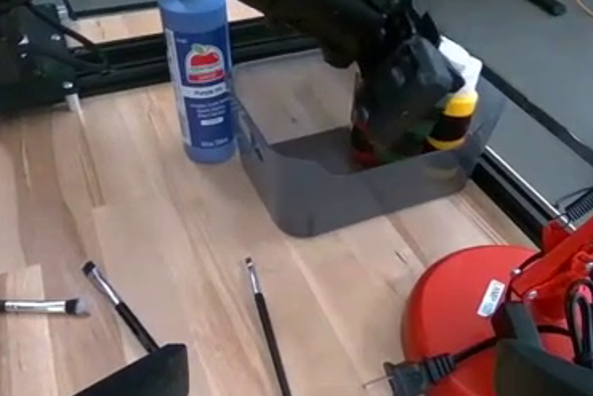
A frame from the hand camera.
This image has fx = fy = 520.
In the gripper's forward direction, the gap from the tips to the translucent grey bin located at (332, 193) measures twenty-nine centimetres.
